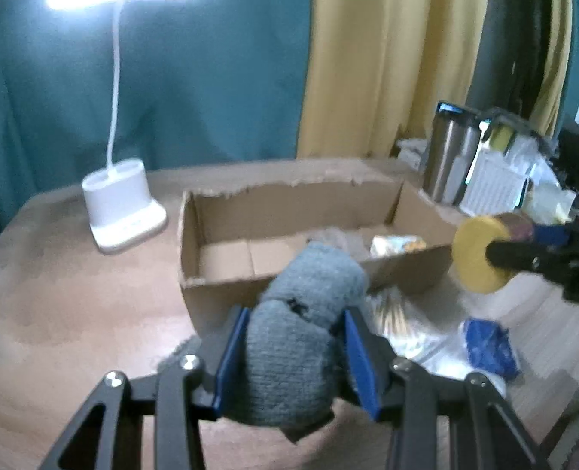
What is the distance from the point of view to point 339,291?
113 mm

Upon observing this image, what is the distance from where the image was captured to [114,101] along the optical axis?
0.776ft

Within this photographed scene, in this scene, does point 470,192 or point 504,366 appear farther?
point 470,192

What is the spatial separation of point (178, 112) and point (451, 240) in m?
0.45

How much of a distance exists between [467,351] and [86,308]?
1.167 feet

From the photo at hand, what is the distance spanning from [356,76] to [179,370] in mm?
514

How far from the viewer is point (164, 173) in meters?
0.45

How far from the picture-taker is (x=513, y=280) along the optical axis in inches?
10.29

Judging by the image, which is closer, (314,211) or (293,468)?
(293,468)

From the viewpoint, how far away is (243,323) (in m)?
0.10

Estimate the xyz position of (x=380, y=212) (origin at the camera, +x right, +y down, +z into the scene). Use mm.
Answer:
(116, -30, 321)

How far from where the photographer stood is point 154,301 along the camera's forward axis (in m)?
0.22

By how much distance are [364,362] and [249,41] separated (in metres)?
0.46

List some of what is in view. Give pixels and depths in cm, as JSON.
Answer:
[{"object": "open cardboard box", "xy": [227, 288], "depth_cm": 16.6}, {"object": "grey knitted cloth", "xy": [296, 335], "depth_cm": 9.7}]

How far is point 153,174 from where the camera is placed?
0.45 meters

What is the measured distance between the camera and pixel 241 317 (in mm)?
103

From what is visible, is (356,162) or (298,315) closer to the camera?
(298,315)

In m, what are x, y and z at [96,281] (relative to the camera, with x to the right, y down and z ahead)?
(-0.210, 0.047, 0.226)
